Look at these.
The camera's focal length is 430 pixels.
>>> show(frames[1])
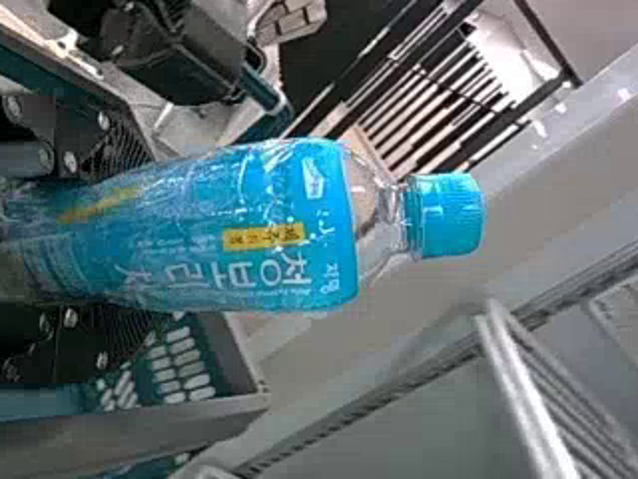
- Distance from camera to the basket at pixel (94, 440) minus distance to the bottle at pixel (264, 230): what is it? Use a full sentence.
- Measured from the camera, the basket at pixel (94, 440) sits behind the bottle at pixel (264, 230) by 2.5 inches.
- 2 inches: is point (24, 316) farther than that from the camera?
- Yep
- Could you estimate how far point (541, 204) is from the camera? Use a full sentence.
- Relative to the camera, point (541, 204) sits at a depth of 9.6 inches.
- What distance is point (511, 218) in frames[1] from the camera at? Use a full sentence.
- Measured from the camera, point (511, 218) in frames[1] is 9.8 inches away.
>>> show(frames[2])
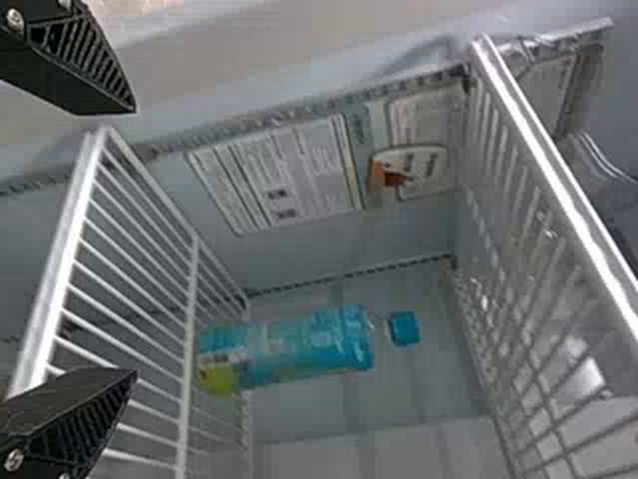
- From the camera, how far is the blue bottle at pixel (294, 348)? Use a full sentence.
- In this image, the depth of the blue bottle at pixel (294, 348) is roughly 15.0 inches.
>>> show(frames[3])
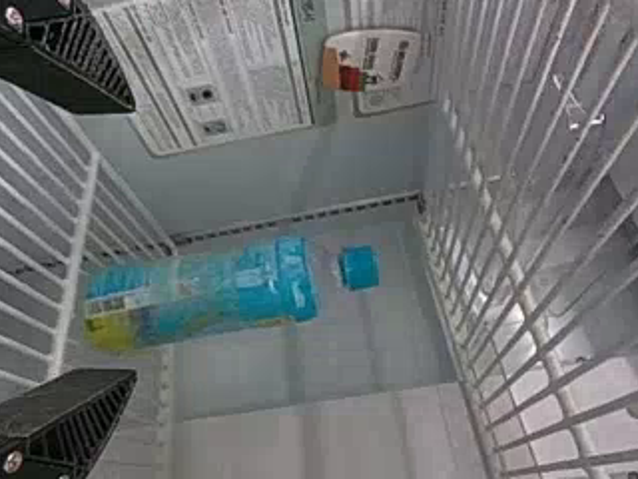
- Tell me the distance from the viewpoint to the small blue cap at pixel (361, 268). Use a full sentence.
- The depth of the small blue cap at pixel (361, 268) is 11.5 inches.
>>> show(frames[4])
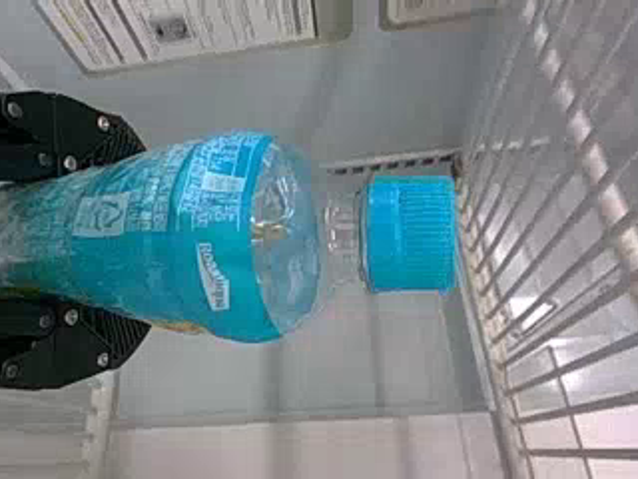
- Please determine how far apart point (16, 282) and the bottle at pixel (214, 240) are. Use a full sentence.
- The distance separating point (16, 282) and the bottle at pixel (214, 240) is roughly 3.2 inches.
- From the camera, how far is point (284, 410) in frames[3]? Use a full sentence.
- The estimated depth of point (284, 410) in frames[3] from the camera is 15.8 inches.
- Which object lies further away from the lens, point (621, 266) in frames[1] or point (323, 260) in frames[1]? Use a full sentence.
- Of point (621, 266) in frames[1] and point (323, 260) in frames[1], the one sitting further away is point (621, 266) in frames[1].
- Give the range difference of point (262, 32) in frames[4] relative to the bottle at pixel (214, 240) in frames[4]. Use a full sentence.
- The additional distance from the camera to point (262, 32) in frames[4], beyond the bottle at pixel (214, 240) in frames[4], is 5.7 inches.
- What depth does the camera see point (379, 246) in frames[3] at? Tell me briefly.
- The camera depth at point (379, 246) in frames[3] is 19.1 inches.
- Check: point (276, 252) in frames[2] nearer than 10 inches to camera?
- Nope
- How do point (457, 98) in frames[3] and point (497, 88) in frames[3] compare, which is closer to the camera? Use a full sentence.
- Of point (457, 98) in frames[3] and point (497, 88) in frames[3], the camera is closer to point (497, 88) in frames[3].
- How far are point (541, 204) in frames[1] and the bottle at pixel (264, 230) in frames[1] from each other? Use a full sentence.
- The real-world distance between point (541, 204) in frames[1] and the bottle at pixel (264, 230) in frames[1] is approximately 7.7 inches.
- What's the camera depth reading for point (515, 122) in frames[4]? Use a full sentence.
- The camera is separated from point (515, 122) in frames[4] by 9.2 inches.
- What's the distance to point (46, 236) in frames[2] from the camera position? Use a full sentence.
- The photo places point (46, 236) in frames[2] at a depth of 17.5 inches.
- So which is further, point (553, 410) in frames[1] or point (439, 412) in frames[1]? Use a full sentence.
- Measured from the camera, the farther of point (553, 410) in frames[1] and point (439, 412) in frames[1] is point (439, 412) in frames[1].
